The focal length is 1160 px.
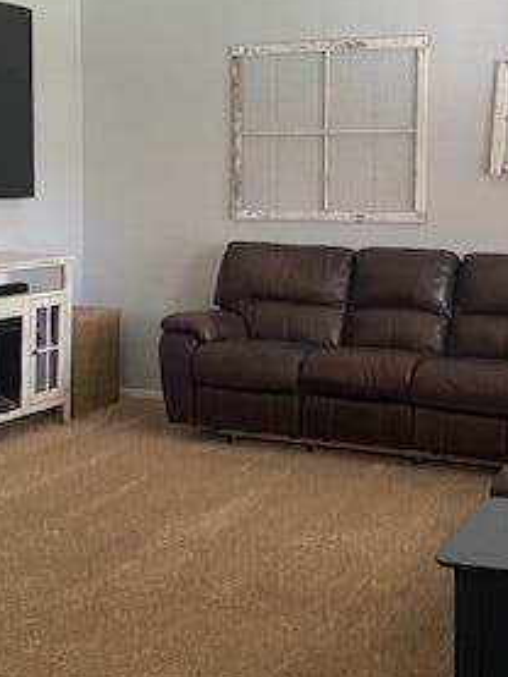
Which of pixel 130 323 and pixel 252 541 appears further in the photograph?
pixel 130 323

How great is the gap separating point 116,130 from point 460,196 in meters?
2.05

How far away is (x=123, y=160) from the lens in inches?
262

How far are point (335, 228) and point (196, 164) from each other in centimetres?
90

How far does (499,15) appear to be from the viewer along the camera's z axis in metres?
5.68

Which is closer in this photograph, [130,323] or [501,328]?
[501,328]

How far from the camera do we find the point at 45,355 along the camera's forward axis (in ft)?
19.1

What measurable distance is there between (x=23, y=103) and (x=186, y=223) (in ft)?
3.67

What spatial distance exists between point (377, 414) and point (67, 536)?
166cm

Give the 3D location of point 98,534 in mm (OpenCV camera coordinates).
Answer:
(-552, 696, 4209)

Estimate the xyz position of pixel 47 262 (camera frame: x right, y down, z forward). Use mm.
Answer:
(-1018, -377, 5790)

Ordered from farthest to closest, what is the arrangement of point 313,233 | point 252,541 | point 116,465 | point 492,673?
point 313,233 → point 116,465 → point 252,541 → point 492,673

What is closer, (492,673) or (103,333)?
(492,673)

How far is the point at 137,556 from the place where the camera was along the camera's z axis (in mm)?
3979

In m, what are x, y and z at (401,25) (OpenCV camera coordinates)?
(0.76, -1.61, 5.90)

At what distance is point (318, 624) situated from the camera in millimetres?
3391

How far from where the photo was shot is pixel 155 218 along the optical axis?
6617 mm

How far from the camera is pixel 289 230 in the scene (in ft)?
20.7

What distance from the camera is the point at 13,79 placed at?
19.5 feet

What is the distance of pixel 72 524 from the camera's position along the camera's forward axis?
14.2 ft

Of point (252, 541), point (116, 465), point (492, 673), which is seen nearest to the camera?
point (492, 673)

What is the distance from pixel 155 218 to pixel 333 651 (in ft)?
12.5

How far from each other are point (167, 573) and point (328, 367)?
1744 mm
